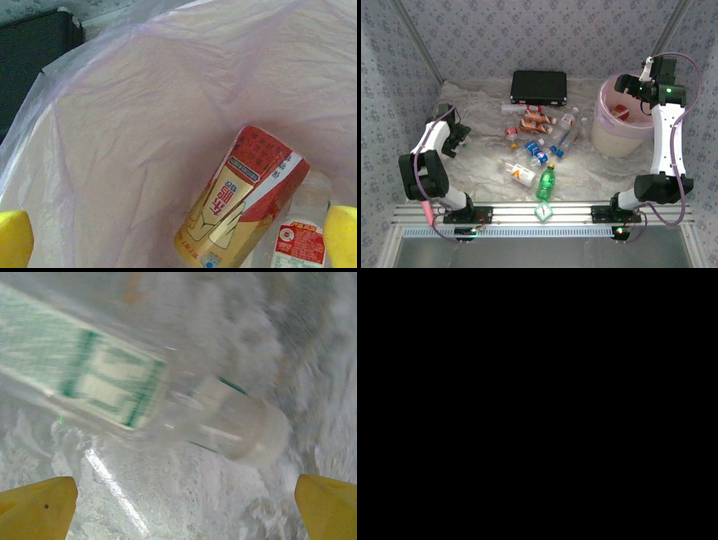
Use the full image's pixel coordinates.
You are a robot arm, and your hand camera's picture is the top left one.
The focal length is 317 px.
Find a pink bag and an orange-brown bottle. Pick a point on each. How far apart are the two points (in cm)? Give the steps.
Pink bag: at (117, 113), depth ~ 19.9 cm
Orange-brown bottle: at (238, 206), depth ~ 28.0 cm
Gap in the image plane ~ 12.6 cm
Depth gap = 28.0 - 19.9 = 8.1 cm
Straight-line distance = sqrt(gap in the image plane**2 + depth gap**2) = sqrt(12.6**2 + 8.1**2) = 15.0 cm
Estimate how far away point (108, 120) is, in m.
0.197
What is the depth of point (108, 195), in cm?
22.5
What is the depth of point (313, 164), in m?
0.334
